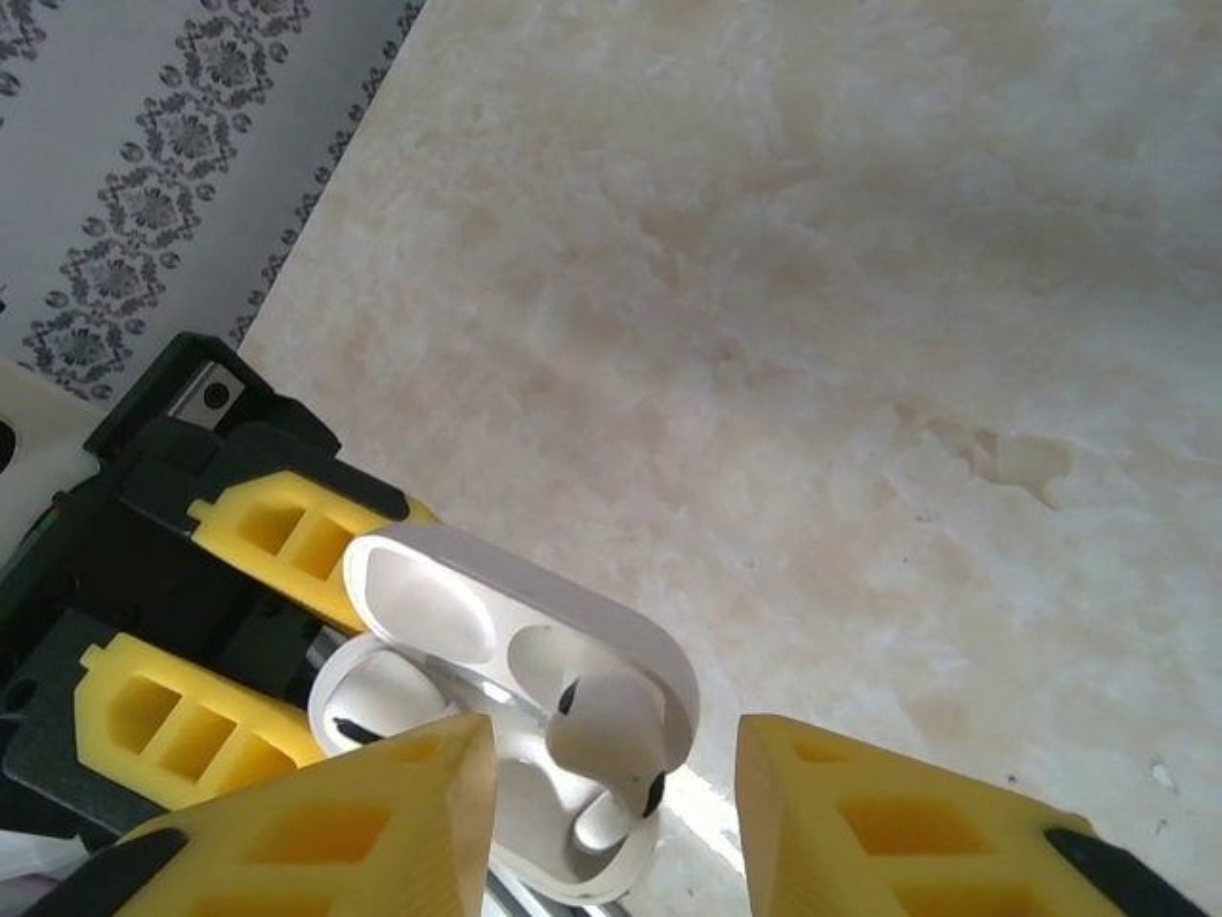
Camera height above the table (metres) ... 0.360
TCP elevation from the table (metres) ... 0.272
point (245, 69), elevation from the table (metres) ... 0.056
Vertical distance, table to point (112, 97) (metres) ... 0.123
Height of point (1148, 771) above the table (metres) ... 0.000
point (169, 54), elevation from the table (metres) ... 0.104
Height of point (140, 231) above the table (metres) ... 0.070
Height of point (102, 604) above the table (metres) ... 0.275
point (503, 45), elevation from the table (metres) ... 0.000
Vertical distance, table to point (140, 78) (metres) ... 0.113
